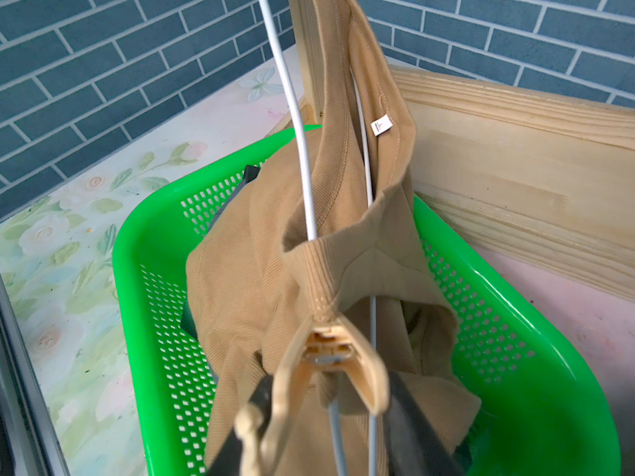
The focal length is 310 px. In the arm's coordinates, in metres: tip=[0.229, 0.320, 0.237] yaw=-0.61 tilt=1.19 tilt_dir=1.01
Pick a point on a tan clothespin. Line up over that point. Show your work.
Tan clothespin: pixel (313, 352)
Where the gripper would land: (324, 386)
Offset right in the image ~ -0.003 m
Offset up in the image ~ 0.009 m
Image right, in the arm's axes = (cos(yaw), sin(yaw)) = (cos(-0.61), sin(-0.61)) = (0.820, -0.573)
Image up, in the arm's axes = (-sin(yaw), cos(yaw)) = (0.573, 0.820)
Move = offset right * image right + offset up * image up = -0.003 * (0.820, -0.573) + 0.009 * (0.573, 0.820) = (0.003, 0.009) m
Target = tip + move = (0.229, 0.320) + (0.003, 0.009) = (0.232, 0.329) m
Length of the move = sqrt(0.003**2 + 0.009**2) = 0.009 m
Lined up already (within 0.02 m)? 0.009 < 0.02, so yes
